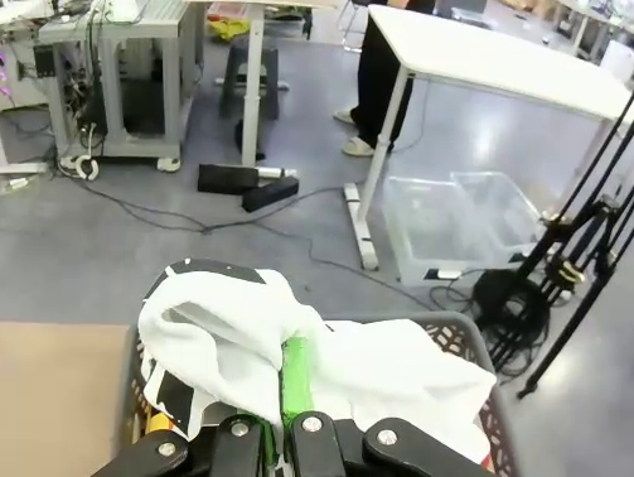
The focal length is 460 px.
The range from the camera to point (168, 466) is 8.6 cm.
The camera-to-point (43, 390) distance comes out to 40.9 cm.
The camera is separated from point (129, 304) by 150.3 cm.
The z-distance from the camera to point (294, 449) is 9.1 cm.
